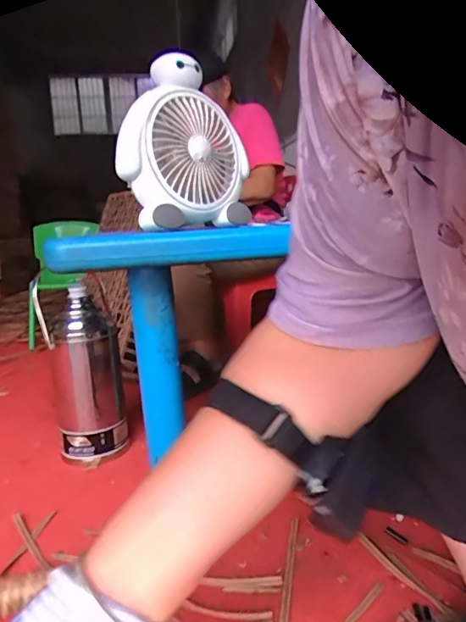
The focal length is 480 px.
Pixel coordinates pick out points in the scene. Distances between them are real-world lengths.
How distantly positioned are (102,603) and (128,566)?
2.3 centimetres

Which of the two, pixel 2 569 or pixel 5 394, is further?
pixel 5 394

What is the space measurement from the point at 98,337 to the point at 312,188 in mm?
813

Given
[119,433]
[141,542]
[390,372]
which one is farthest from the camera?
[119,433]

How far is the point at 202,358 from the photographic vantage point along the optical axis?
1.444 metres

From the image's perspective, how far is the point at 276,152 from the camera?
1622 millimetres

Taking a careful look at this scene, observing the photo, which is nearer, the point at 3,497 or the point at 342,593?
the point at 342,593

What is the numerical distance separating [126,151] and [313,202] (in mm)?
534

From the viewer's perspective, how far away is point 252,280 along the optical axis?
5.298ft

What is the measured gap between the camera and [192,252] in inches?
22.18

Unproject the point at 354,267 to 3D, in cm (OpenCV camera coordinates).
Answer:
(7.1, -2.5, 27.6)

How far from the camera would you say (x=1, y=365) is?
5.711ft

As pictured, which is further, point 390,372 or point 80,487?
point 80,487

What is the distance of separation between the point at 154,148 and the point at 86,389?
1.990 ft

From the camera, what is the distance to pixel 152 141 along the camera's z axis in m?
0.743

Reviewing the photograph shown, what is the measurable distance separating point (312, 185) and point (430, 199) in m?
0.065

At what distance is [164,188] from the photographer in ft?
2.484

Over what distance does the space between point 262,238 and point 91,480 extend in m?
0.665

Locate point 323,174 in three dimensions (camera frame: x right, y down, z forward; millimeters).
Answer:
(48, -73, 255)

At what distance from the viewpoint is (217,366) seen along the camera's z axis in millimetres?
1499

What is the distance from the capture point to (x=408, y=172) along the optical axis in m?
0.227

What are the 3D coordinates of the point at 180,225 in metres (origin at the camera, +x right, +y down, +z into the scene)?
(-0.084, -0.137, 0.766)

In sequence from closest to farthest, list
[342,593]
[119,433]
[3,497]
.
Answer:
[342,593], [3,497], [119,433]
